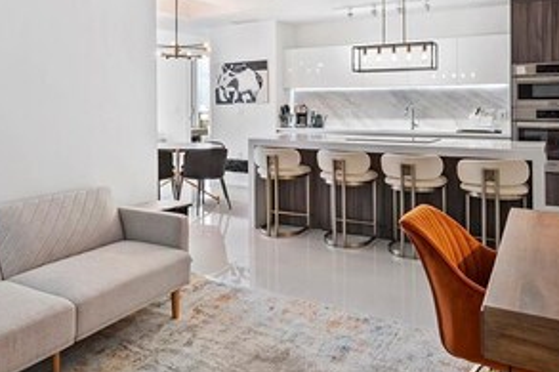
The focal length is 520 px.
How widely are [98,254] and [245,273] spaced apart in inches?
56.4

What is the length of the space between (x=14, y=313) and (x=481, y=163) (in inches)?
147

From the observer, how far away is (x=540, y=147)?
4776 millimetres

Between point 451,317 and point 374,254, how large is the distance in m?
2.89

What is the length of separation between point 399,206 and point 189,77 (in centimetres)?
533

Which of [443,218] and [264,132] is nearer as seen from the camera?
[443,218]

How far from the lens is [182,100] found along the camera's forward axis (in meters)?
9.33

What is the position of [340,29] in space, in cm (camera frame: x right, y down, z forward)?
(96, -256, 841)

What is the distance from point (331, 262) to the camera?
4.79 m

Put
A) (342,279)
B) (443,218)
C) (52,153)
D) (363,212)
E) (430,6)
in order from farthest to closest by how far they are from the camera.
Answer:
(430,6) → (363,212) → (342,279) → (52,153) → (443,218)

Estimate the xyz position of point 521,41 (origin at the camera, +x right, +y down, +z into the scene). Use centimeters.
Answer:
(303, -187, 686)

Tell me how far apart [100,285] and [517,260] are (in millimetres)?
2024

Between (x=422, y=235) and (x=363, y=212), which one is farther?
(x=363, y=212)

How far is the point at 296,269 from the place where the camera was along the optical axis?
456 centimetres

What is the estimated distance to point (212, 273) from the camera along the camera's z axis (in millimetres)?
4415

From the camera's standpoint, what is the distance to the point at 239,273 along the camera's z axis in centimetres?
442

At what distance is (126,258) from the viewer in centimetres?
326

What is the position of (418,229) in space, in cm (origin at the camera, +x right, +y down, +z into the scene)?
(52, 16, 213)

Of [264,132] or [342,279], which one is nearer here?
[342,279]

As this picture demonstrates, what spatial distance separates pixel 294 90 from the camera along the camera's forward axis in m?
8.64

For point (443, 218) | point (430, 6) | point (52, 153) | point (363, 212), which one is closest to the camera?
point (443, 218)

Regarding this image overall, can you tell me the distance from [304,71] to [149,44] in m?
4.40

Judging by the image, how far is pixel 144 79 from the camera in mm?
4263
